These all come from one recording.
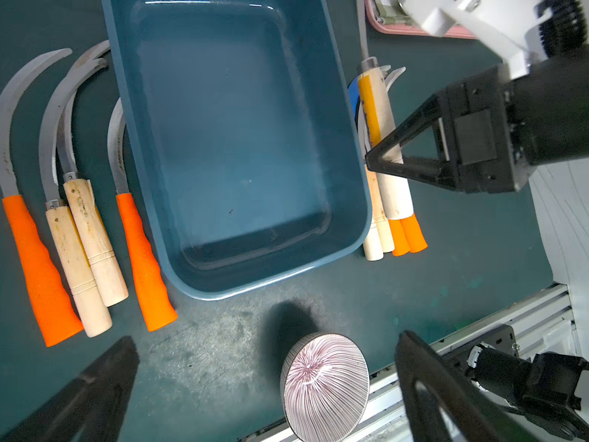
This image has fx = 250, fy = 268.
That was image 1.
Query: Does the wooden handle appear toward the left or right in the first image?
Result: left
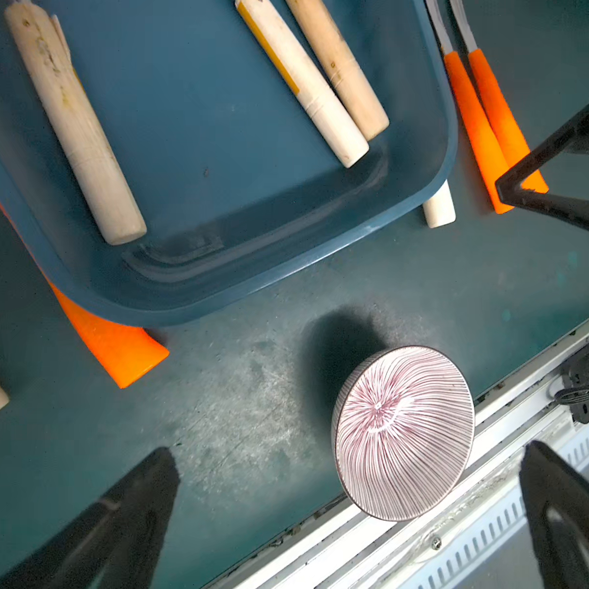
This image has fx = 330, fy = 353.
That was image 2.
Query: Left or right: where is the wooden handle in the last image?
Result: left
